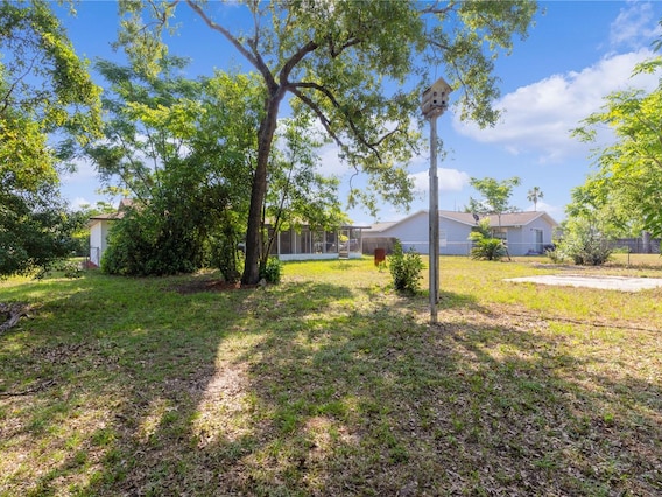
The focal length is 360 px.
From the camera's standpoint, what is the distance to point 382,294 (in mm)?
8521

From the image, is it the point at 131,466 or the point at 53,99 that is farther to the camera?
the point at 53,99

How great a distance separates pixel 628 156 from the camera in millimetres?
9962

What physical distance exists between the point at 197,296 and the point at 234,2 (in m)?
7.19

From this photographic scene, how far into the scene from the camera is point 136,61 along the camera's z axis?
9.31 meters

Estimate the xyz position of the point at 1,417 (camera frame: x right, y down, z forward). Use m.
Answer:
(-2.68, 1.37, 2.82)

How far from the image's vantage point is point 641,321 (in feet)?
19.4

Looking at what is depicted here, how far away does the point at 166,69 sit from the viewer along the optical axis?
53.1ft

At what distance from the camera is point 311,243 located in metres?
24.0

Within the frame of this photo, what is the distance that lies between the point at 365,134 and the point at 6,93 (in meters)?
7.34

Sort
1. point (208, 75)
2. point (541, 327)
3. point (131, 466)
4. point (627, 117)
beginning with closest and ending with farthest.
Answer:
point (131, 466), point (541, 327), point (627, 117), point (208, 75)

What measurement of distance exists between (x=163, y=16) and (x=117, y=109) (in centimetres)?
736

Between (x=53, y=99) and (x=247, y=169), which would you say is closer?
(x=53, y=99)

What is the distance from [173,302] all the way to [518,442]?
708cm

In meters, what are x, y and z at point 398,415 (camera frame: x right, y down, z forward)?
(0.54, 1.35, 2.88)

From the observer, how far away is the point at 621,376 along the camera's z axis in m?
3.69

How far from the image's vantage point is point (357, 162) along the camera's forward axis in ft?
33.7

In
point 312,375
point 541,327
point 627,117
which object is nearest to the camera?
point 312,375

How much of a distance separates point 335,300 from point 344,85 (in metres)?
5.30

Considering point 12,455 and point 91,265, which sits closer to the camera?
point 12,455

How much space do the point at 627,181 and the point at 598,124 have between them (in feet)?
6.28

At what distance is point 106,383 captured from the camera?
348 centimetres

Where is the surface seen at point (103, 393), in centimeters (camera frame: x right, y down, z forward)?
(-212, 135, 324)
